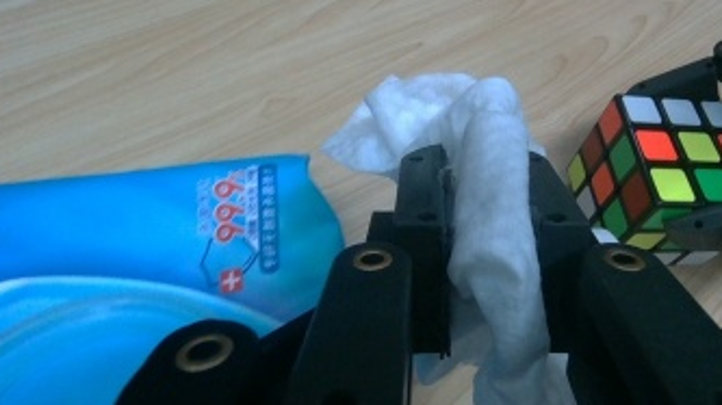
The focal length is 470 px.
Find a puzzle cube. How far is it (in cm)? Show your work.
Position in the image: (668, 161)
Endpoints: (597, 121), (720, 202)
Span in the image = sqrt((720 - 597)**2 + (202 - 121)**2) = 147 px
True span ~ 5.9 cm
Distance = focal length * true span / span in the image = 470 * 5.9 / 147 = 18.9 cm
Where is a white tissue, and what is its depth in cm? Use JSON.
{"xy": [534, 397], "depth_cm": 7.7}
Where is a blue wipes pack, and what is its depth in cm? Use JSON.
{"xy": [115, 256], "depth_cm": 13.8}
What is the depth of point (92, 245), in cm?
13.8
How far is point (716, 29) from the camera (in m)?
0.351
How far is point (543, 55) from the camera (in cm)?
31.1
